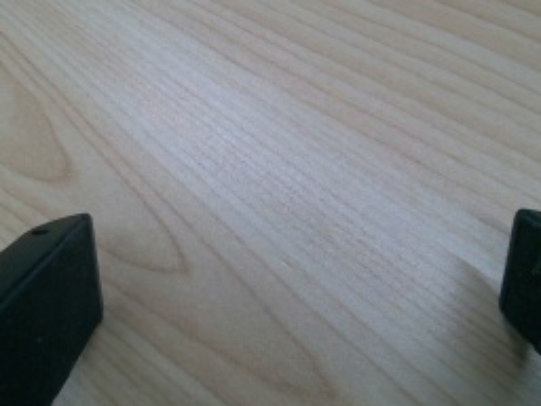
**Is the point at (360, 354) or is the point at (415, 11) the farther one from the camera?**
point at (415, 11)

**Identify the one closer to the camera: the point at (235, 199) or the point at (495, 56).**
point at (235, 199)

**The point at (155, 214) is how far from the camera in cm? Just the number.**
11.2

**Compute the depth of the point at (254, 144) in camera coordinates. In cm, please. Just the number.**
12.2

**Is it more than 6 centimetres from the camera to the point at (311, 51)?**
Yep.

